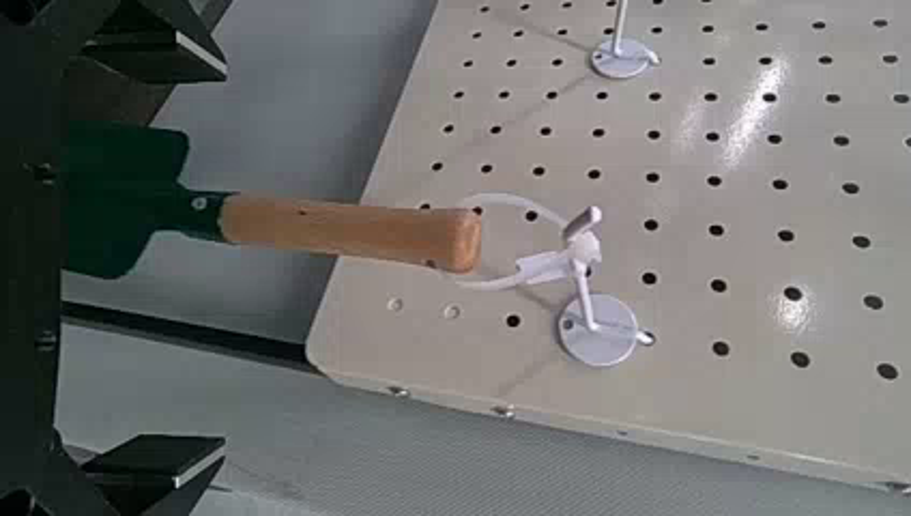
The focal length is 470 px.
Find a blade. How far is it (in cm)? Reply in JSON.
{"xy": [119, 205], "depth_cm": 16.8}
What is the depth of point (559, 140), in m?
0.258
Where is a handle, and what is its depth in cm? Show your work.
Pixel: (344, 226)
Edges: (348, 254), (352, 205)
Size in the image = √((352 - 348)² + (254 - 205)²) = 49 px
Actual size ≈ 1.6 cm
Depth = focal length × actual size / size in the image = 470 × 1.6 / 49 = 15.3 cm
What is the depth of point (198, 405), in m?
0.265
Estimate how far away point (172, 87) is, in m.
0.422
